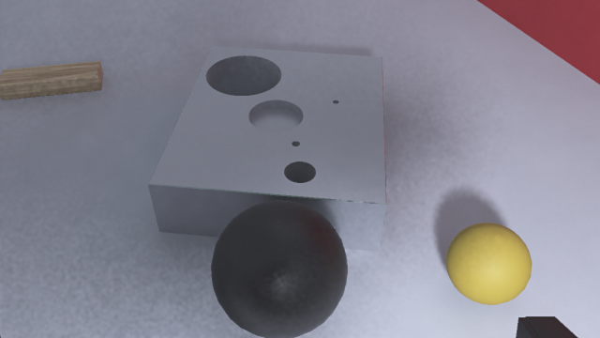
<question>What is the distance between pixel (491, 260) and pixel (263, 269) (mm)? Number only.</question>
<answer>114</answer>
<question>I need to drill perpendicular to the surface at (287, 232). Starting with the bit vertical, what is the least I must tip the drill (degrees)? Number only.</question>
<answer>10</answer>
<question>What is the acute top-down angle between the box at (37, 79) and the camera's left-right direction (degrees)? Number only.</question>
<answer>12</answer>
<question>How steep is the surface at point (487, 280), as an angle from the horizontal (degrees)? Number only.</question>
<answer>65</answer>
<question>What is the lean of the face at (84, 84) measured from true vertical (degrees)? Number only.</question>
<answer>0</answer>
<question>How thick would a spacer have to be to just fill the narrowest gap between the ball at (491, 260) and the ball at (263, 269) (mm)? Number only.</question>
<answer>56</answer>
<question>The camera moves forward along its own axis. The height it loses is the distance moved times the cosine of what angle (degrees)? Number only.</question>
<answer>48</answer>
